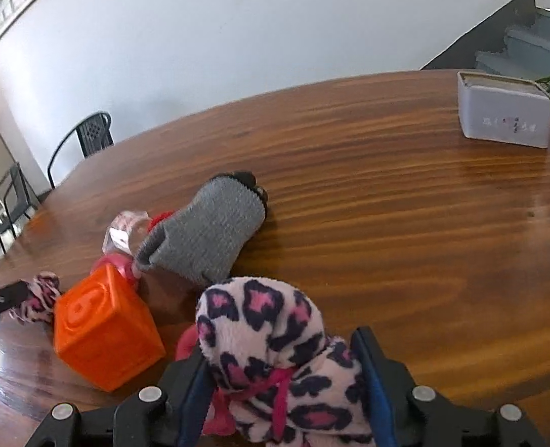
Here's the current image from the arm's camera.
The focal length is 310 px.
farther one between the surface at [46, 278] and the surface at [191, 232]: The surface at [46, 278].
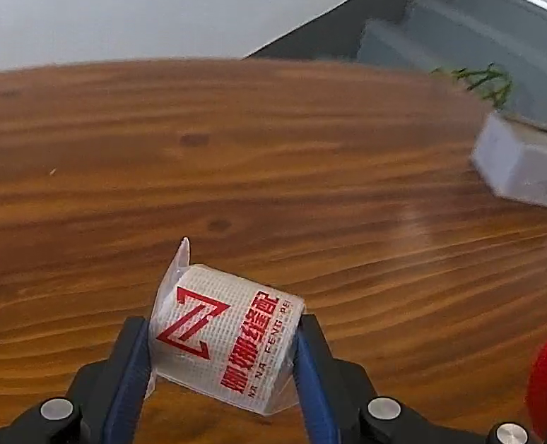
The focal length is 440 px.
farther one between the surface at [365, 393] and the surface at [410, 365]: The surface at [410, 365].
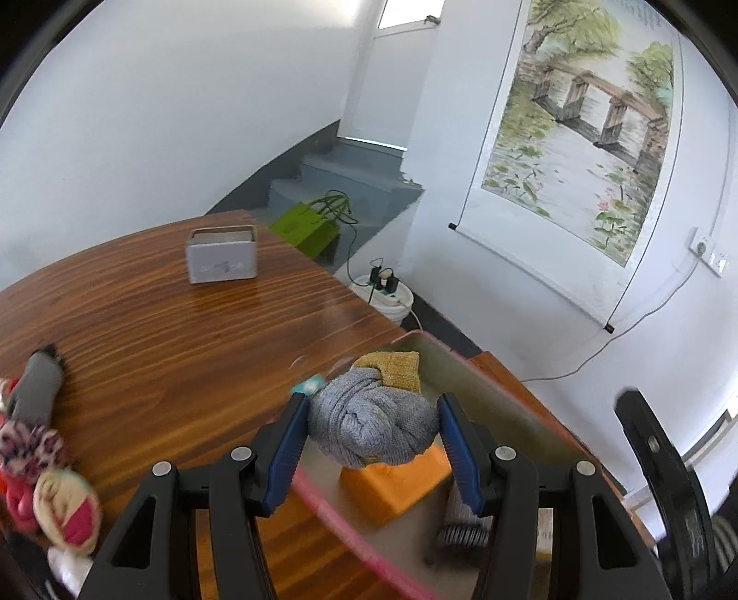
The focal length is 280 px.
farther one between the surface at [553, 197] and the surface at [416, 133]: The surface at [416, 133].
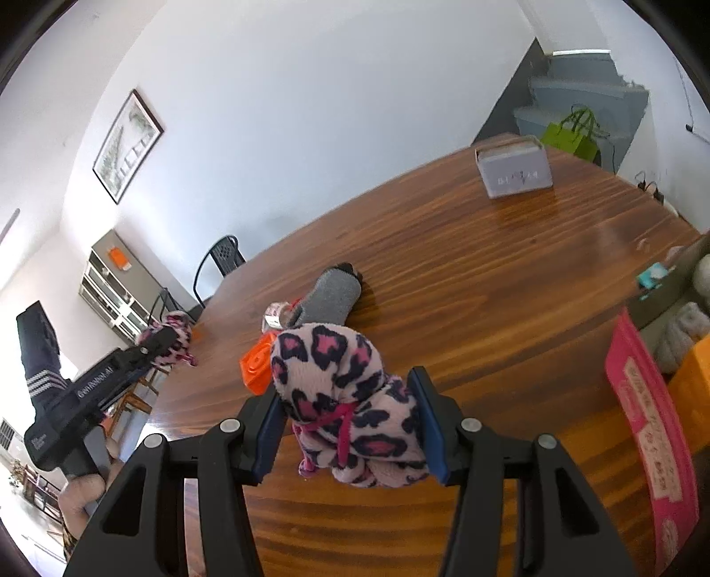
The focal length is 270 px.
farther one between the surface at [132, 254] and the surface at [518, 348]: The surface at [132, 254].
